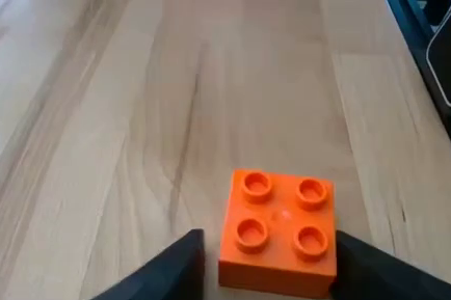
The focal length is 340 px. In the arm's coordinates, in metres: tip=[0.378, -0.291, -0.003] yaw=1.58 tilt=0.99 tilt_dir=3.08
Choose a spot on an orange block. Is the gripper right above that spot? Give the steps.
Orange block: pixel (277, 258)
Spot straight below the gripper: (262, 249)
Error right in the picture ≈ 0.001 m
Error up in the picture ≈ -0.010 m
Picture right, in the arm's axes = (cos(yaw), sin(yaw)) = (cos(1.58), sin(1.58)) = (-0.009, 1.000)
Picture up, in the arm's axes = (-sin(yaw), cos(yaw)) = (-1.000, -0.009)
Move = error right · picture right + error up · picture up = 0.001 · (-0.009, 1.000) + (-0.010) · (-1.000, -0.009) = (0.010, 0.001) m
Target = tip + move = (0.378, -0.291) + (0.010, 0.001) = (0.388, -0.290) m
Length of the move = √(0.010² + 0.001²) = 0.010 m
Lined up (within 0.02 m)? 0.010 < 0.02, so yes
